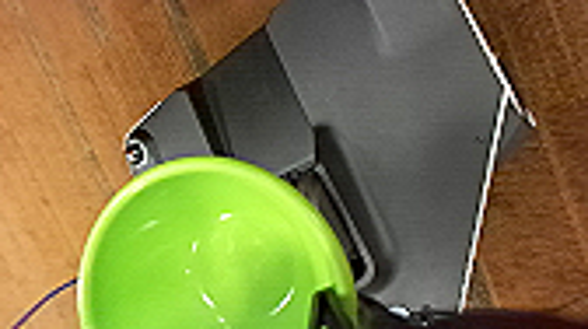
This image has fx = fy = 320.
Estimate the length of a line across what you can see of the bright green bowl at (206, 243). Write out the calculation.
Actual size ~ 10.9 cm
Edges: (89, 243), (337, 243)
Size in the image = 337 - 89 = 248 px
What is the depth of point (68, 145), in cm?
119.2
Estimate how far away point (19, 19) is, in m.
1.105
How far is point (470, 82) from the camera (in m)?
0.353
